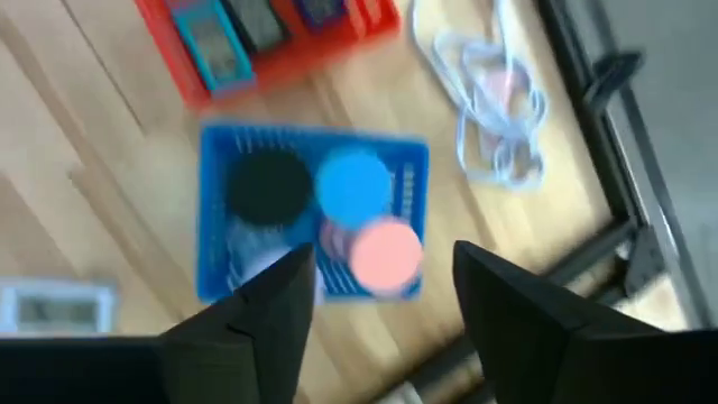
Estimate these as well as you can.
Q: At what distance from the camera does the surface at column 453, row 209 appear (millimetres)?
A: Approximately 332 mm
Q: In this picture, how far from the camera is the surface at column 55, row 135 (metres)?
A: Approximately 0.25 m
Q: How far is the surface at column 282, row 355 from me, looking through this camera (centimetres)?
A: Approximately 7 cm
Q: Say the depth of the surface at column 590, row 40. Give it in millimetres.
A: Approximately 350 mm
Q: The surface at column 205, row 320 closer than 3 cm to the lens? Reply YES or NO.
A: NO
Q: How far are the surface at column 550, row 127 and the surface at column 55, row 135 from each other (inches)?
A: Approximately 16 in
